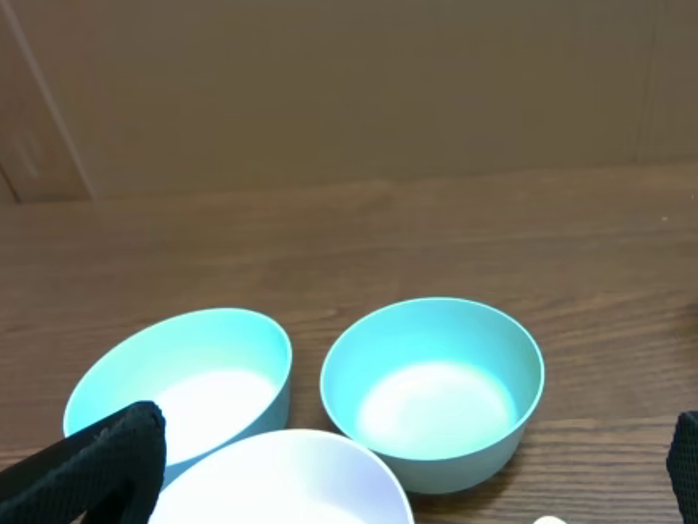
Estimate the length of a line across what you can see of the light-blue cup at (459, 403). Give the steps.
Actual size ≈ 11.6 cm
Endpoints: (365, 318), (513, 452)
Size in the image = √((513 - 365)² + (452 - 318)²) = 200 px
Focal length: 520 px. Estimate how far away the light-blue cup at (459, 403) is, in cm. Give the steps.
Depth = focal length · actual size / size in the image = 520 · 11.6 / 200 = 30.2 cm
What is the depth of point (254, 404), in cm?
32.3
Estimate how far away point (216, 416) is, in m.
0.32
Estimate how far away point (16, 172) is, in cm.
61.9
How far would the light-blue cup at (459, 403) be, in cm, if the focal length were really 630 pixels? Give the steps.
Depth = focal length · actual size / size in the image = 630 · 11.6 / 200 = 36.5 cm
